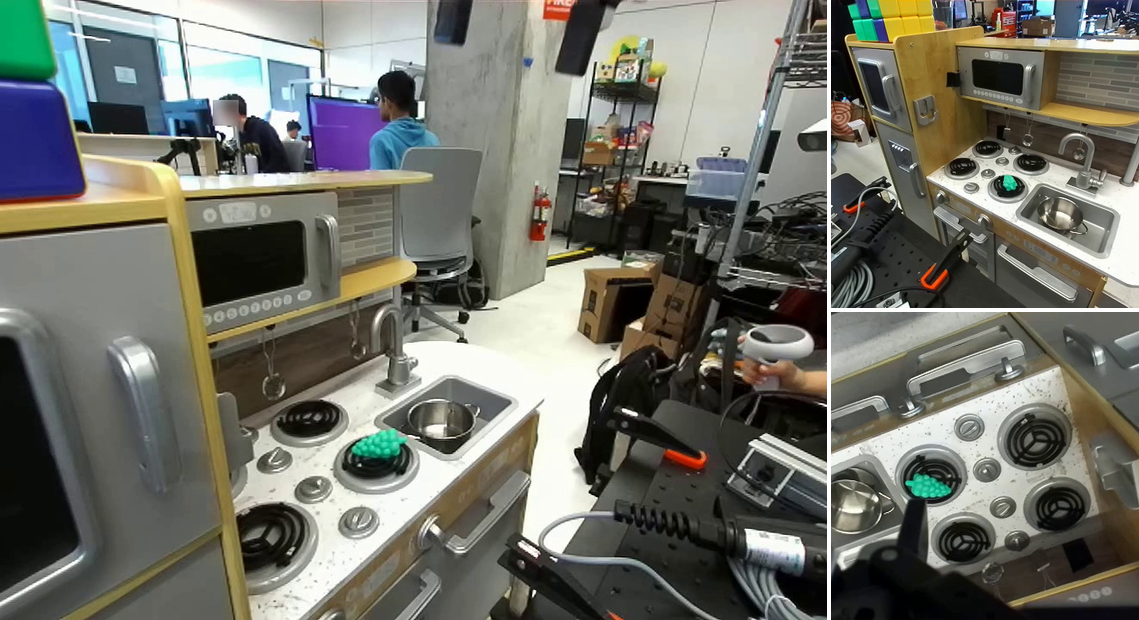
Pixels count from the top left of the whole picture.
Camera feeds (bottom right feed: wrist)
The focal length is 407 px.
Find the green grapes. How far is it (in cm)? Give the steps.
Position in the image: (927, 485)
Edges: (905, 482), (951, 491)
Size in the image = sqrt((951 - 905)**2 + (491 - 482)**2) = 47 px
Actual size ~ 8.5 cm
Depth = focal length * actual size / size in the image = 407 * 8.5 / 47 = 73.6 cm
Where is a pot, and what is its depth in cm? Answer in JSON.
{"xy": [848, 505], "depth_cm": 80.6}
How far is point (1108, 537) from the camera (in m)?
0.813
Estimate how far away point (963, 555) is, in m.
0.845
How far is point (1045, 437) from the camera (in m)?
0.718
